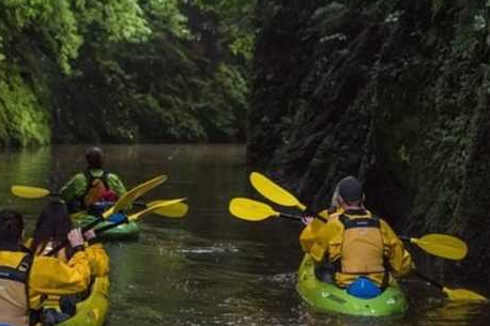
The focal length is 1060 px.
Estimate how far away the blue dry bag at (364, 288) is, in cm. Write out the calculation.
Edges: (345, 288), (383, 288)
True size ≈ 34.7 cm
Apparent size = 383 − 345 = 38 px
Depth = focal length × true size / apparent size = 1060 × 34.7 / 38 = 967.9 cm
